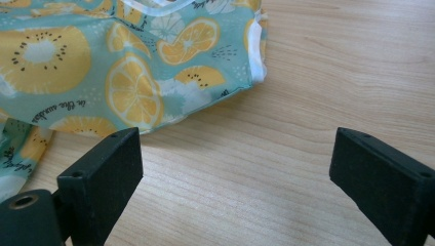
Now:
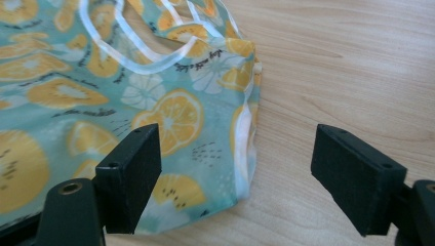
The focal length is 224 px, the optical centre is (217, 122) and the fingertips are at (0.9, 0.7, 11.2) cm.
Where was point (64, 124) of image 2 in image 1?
[105, 23]
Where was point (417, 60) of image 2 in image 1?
[407, 7]
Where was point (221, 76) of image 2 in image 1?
[233, 0]
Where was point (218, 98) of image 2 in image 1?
[232, 15]
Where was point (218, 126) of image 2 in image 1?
[232, 34]
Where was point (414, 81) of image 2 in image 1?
[406, 21]
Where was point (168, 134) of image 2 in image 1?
[189, 48]
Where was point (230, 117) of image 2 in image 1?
[243, 26]
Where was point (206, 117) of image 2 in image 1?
[222, 30]
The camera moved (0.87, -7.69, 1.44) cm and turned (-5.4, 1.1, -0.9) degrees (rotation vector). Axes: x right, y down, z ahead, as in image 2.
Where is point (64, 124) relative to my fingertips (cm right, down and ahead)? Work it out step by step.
Same point in image 1: (105, 23)
Lens distortion: small
Without the rotation = (105, 23) rotated by (5.4, -1.1, 0.9) degrees = (96, -7)
Shift in y = -7 - 124 = -131 px
Pixels from centre = -7 - 122 = -129 px
Depth = (focal length * move down - pixels from centre * move ahead) / shift = (224 * (-7.69) - (-129) * 1.44) / (-131) = (-1722.56 - (-185.76)) / (-131) = -1536.8 / (-131) = 11.7 cm
Right of the camera = (x - centre x) * depth / focal length = (64 - 217) * 11.7 / 224 = -8.0 cm
Down from the camera = (y - centre y) * depth / focal length = (124 - 122) * 11.7 / 224 = 0.1 cm
Offset = (right, down, depth) - fingertips = (-8.0, 0.1, 11.7) - (0.9, 0.7, 11.2) = (-8.9, -0.6, 0.5) cm
If I closed now, would that point be between the fingertips? no
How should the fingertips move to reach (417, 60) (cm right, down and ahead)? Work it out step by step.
Same point in image 1: (407, 7)
Lens distortion: small
Without the rotation = (407, 7) rotated by (5.4, -1.1, 0.9) degrees = (412, -16)
Shift in y = -16 - 60 = -76 px
Pixels from centre = -16 - 122 = -138 px
Depth = (focal length * move down - pixels from centre * move ahead) / shift = (224 * (-7.69) - (-138) * 1.44) / (-76) = (-1722.56 - (-198.72)) / (-76) = -1523.84 / (-76) = 20.1 cm
Right of the camera: about 18.1 cm
Down from the camera: about -5.6 cm
Offset = (right, down, depth) - fingertips = (18.1, -5.6, 20.1) - (0.9, 0.7, 11.2) = (17.2, -6.3, 8.9) cm
If I closed now, would that point be between the fingertips? no
